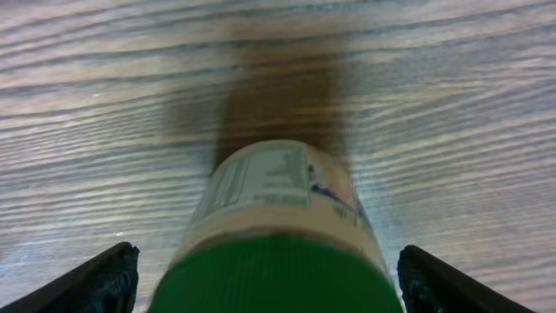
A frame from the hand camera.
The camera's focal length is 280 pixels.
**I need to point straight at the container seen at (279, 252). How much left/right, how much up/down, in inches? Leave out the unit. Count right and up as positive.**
0.0, 1.1

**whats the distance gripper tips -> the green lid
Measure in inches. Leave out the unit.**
1.6

